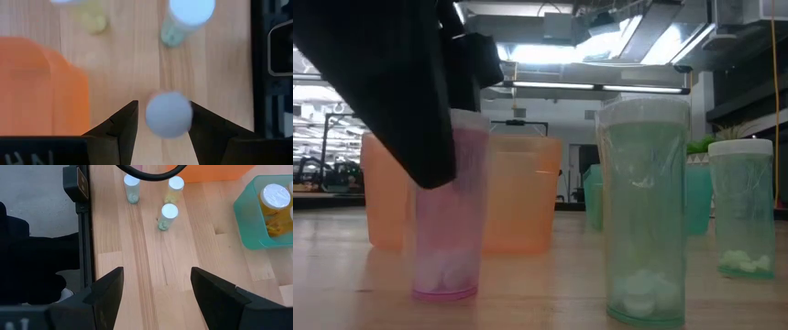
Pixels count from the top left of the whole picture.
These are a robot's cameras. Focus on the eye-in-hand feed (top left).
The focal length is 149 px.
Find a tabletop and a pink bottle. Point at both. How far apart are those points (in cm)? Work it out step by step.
Tabletop: pixel (128, 60), depth ≈ 14.6 cm
Pink bottle: pixel (169, 115), depth ≈ 8.7 cm
Offset in the image plane ≈ 5.2 cm
Depth offset = 14.6 − 8.7 = 5.9 cm
Distance = √(offset in the image plane² + depth offset²) = √(5.2² + 5.9²) = 7.9 cm
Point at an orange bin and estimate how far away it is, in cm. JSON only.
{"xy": [41, 87], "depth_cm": 14.3}
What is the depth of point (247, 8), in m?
0.15
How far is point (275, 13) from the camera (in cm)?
14.6
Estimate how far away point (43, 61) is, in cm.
14.2
